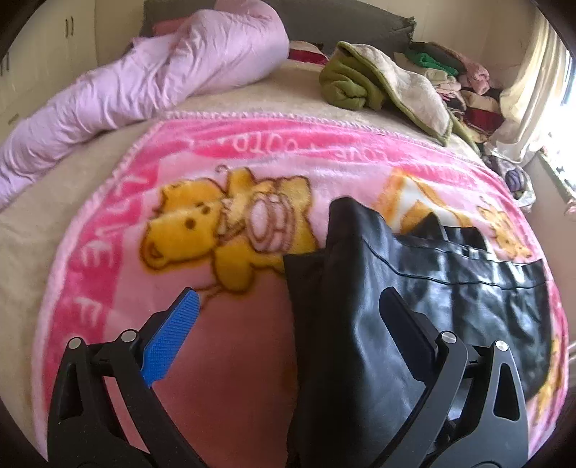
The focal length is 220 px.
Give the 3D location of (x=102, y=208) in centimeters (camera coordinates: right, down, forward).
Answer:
(-25.1, -2.9, 22.2)

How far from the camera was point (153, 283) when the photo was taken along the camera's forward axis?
0.609 ft

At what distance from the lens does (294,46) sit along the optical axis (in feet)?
3.497

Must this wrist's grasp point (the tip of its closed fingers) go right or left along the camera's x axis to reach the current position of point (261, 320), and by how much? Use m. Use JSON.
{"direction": "left", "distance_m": 0.023}

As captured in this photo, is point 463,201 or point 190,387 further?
point 463,201

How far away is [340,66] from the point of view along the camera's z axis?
1.772 feet

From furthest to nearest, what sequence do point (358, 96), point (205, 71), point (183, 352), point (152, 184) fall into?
1. point (358, 96)
2. point (205, 71)
3. point (152, 184)
4. point (183, 352)

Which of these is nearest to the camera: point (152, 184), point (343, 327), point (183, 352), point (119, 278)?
point (343, 327)

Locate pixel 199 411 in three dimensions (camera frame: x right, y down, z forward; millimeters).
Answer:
(-70, 145, 122)

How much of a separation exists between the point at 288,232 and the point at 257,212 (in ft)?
0.139

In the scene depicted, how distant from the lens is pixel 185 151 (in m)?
0.299

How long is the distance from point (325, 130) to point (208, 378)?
0.446 meters

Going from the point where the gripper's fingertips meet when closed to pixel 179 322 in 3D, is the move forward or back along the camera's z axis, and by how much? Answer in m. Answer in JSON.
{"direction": "back", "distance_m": 0.046}

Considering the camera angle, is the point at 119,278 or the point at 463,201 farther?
the point at 463,201

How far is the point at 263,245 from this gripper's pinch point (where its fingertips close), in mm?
106

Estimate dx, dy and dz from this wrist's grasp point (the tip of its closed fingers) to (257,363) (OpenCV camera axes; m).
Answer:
(-0.024, 0.075, 0.028)

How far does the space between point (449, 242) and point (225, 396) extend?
0.279 m

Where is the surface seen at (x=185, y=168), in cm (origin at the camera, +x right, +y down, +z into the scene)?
(-14.4, -8.7, 28.2)

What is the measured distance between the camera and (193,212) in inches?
9.33

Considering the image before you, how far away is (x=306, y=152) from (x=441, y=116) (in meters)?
0.591

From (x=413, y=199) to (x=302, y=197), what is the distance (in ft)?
0.627

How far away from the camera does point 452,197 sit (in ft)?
1.170

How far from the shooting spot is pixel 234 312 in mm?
184

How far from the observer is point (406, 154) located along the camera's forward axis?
41.6 centimetres

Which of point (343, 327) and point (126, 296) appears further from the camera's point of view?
point (126, 296)

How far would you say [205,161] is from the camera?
0.977ft

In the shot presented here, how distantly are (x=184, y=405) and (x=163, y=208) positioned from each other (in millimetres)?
214
